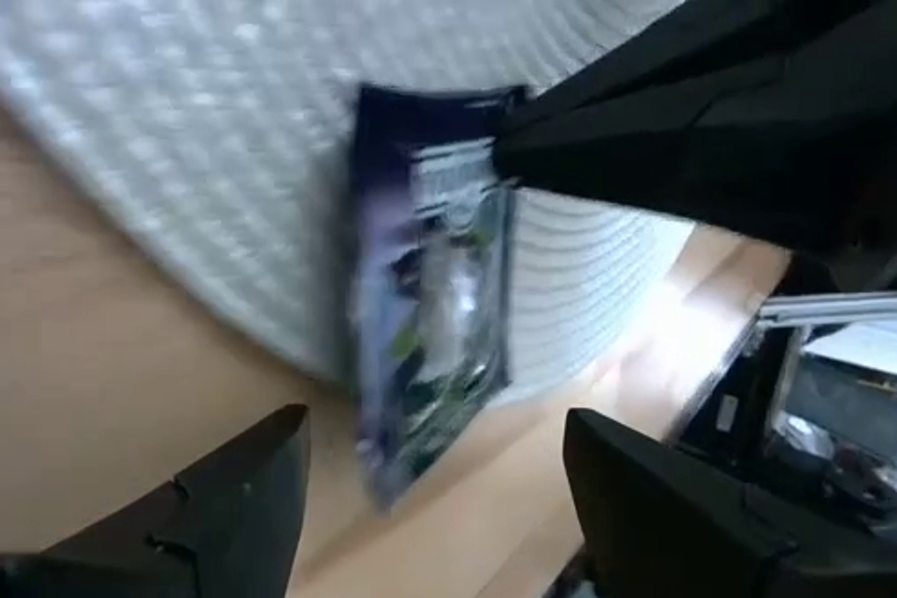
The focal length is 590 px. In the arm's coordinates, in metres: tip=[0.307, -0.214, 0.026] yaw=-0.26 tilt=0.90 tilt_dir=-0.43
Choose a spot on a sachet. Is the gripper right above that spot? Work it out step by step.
Sachet: at (428, 313)
Going straight down, the gripper lands at: (381, 405)
Offset right in the image ≈ 0.016 m
Offset up in the image ≈ 0.015 m
Image right, in the arm's axes = (cos(yaw), sin(yaw)) = (cos(-0.26), sin(-0.26)) = (0.966, -0.257)
Image up, in the arm's axes = (-sin(yaw), cos(yaw)) = (0.257, 0.966)
Move = offset right · image right + offset up · image up = 0.016 · (0.966, -0.257) + 0.015 · (0.257, 0.966) = (0.019, 0.010) m
New position = tip + move = (0.307, -0.214) + (0.019, 0.010) = (0.326, -0.204) m
Length of the move = √(0.019² + 0.010²) = 0.021 m
Lined up (within 0.02 m)? 0.021 ≥ 0.02, so no
